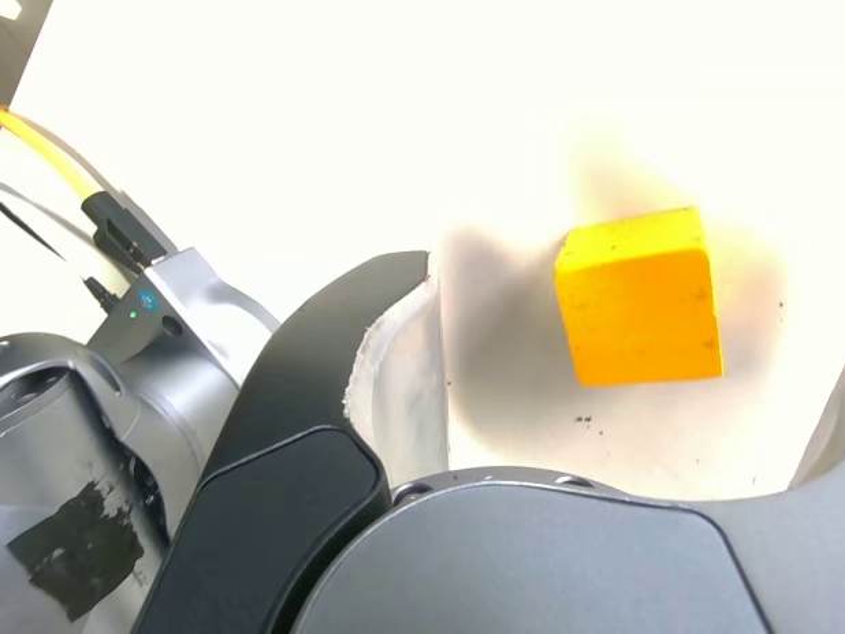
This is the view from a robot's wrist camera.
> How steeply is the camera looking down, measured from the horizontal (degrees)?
Roughly 55°
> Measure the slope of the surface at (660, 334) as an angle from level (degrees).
Roughly 0°
